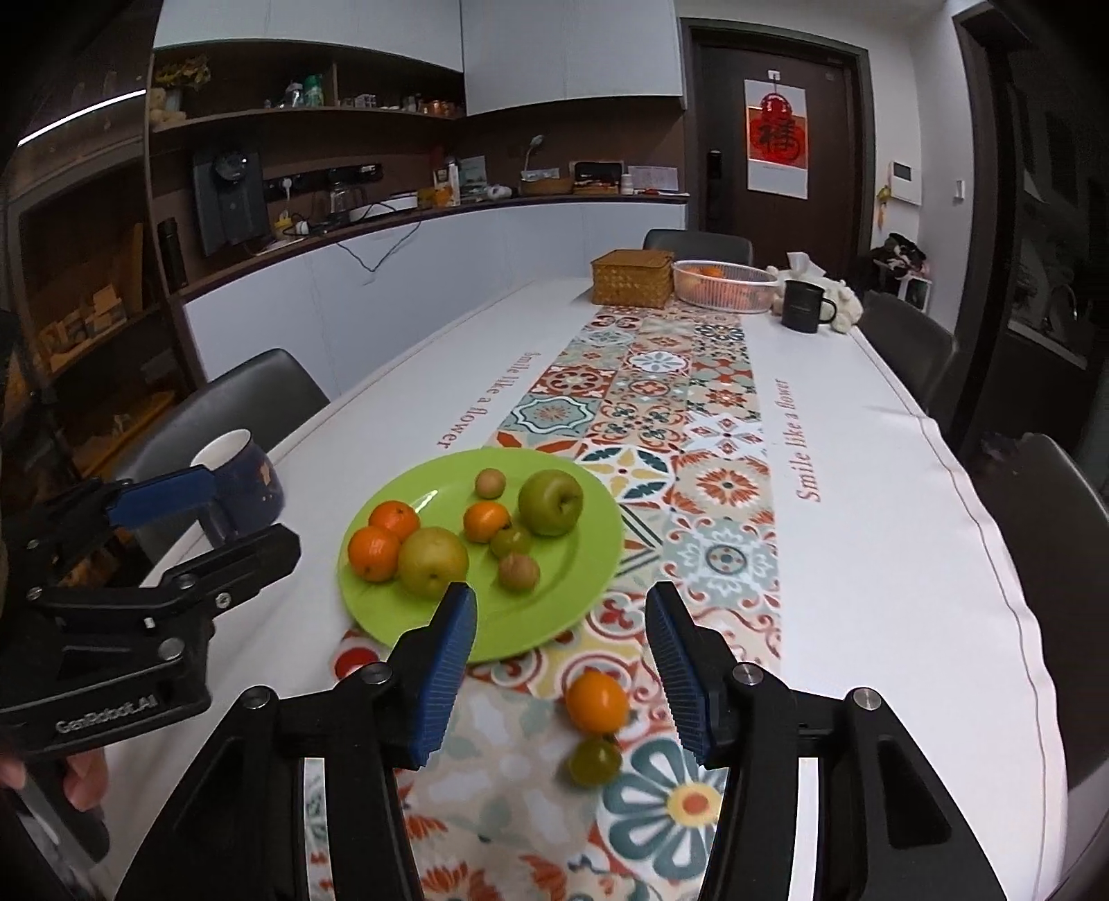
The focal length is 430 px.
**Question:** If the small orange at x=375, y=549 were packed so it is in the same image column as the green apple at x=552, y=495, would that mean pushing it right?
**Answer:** yes

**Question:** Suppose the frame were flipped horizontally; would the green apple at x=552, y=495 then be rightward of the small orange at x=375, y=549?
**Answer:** no

